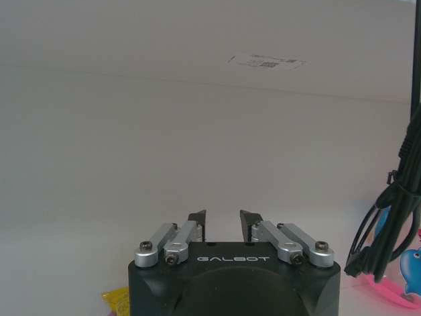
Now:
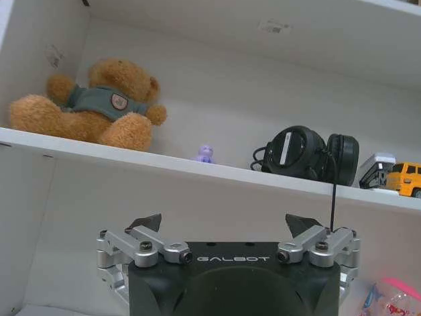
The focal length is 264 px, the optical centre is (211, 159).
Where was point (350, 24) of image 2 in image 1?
out of view
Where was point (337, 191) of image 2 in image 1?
out of view
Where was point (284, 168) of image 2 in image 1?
out of view
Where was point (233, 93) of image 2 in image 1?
out of view
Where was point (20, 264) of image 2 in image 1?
out of view
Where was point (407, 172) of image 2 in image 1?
out of view
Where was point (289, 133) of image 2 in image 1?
out of view
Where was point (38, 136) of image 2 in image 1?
out of view
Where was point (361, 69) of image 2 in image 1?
out of view
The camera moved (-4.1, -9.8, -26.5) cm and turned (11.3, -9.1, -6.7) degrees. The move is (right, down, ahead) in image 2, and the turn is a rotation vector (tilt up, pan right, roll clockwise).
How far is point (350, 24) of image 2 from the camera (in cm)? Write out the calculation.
Same point in image 1: out of view, so can't triangulate
Estimated depth ≈ 51.2 cm
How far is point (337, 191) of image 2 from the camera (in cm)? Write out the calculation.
Same point in image 1: out of view, so can't triangulate
Estimated depth ≈ 39.8 cm
